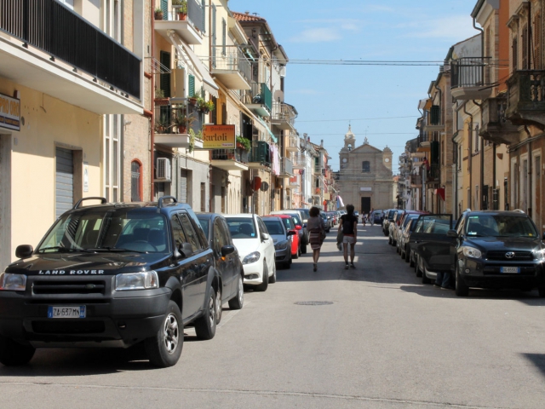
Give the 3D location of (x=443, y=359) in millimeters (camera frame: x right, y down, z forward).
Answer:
(1856, 1680, 8258)

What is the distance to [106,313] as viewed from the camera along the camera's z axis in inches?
285

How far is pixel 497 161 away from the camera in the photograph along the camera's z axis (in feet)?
107

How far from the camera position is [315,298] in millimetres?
14258

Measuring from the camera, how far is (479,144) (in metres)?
37.6

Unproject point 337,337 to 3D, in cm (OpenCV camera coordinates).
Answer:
(82, 169, 961)

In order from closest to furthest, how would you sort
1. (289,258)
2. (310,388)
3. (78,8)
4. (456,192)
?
(310,388), (78,8), (289,258), (456,192)

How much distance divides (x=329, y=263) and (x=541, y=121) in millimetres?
7673

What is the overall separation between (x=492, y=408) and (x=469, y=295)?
941cm

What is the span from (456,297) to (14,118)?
898cm

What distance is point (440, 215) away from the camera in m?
23.5

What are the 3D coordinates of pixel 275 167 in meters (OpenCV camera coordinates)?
(0.20, -2.50, 51.28)

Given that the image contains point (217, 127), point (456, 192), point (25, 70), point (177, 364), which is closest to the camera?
point (177, 364)

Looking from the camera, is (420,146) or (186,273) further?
(420,146)

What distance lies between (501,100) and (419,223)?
600 cm

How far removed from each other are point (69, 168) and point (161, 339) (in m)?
10.8

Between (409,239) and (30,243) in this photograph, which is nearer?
(30,243)

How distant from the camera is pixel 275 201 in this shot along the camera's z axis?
6194 centimetres

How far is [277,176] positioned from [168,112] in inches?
1456

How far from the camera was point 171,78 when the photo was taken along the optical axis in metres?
25.4

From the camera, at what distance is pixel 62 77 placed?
13.8 m

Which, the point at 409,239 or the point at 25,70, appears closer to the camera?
the point at 25,70

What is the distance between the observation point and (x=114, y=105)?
58.1 ft
